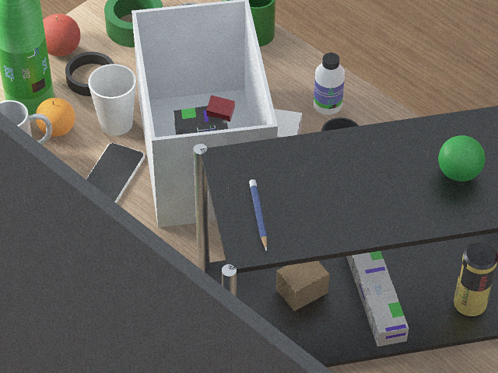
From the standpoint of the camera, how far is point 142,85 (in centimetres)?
227.7

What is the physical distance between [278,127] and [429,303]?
0.426 metres

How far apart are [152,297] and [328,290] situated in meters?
0.468

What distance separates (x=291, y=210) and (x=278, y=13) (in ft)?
5.699

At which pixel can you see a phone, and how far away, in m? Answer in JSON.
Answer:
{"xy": [115, 169], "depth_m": 2.416}

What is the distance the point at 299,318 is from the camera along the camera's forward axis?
2216 mm

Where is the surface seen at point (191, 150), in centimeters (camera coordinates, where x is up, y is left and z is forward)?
(5.7, 9.2, 220.8)

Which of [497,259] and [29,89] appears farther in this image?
[29,89]

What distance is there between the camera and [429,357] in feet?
7.161

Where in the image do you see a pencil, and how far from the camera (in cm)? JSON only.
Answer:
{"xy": [258, 212], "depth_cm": 197.7}

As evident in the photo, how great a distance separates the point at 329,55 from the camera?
2446 mm

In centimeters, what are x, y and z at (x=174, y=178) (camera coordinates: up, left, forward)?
(1.3, 12.0, 225.4)

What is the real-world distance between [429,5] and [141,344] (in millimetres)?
1939

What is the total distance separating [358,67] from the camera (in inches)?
139.01

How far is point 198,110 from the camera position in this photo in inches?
90.99

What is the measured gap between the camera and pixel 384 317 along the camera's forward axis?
2172 mm

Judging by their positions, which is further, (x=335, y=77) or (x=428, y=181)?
(x=335, y=77)

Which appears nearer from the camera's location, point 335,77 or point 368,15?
point 335,77

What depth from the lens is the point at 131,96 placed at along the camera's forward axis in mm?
2415
